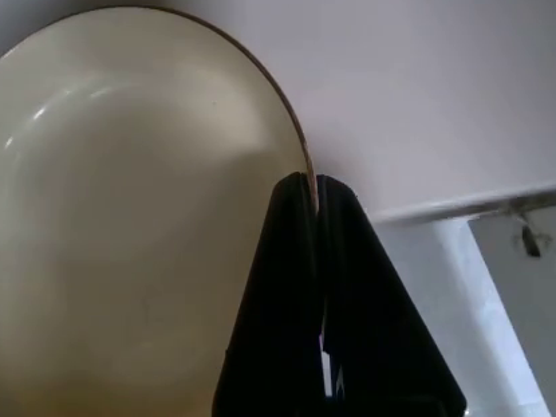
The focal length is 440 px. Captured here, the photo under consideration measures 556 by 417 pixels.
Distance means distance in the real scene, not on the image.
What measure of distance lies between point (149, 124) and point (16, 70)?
0.054 m

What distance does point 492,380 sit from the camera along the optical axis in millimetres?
497

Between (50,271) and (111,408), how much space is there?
0.208ft

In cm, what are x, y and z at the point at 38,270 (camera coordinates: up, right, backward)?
(-2.6, -10.3, -18.7)

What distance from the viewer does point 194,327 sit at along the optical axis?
0.584 ft

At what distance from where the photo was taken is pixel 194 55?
17.0 cm

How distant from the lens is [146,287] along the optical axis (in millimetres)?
187

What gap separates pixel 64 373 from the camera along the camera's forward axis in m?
0.175

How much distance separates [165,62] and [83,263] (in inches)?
3.64

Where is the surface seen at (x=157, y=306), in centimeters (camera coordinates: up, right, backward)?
(-4.1, -5.1, -18.4)

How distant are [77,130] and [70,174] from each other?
1.9cm

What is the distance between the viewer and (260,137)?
0.170 m

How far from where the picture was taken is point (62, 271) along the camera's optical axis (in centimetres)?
18.9

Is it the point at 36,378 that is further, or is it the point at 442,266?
the point at 442,266

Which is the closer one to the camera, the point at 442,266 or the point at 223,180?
the point at 223,180

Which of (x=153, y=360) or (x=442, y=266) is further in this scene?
(x=442, y=266)

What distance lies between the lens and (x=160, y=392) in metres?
0.171

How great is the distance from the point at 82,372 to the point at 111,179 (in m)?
0.080

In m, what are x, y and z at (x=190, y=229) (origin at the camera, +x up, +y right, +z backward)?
(-0.009, -0.037, -0.186)

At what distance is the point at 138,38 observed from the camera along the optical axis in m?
0.170

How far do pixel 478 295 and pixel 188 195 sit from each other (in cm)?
42.7
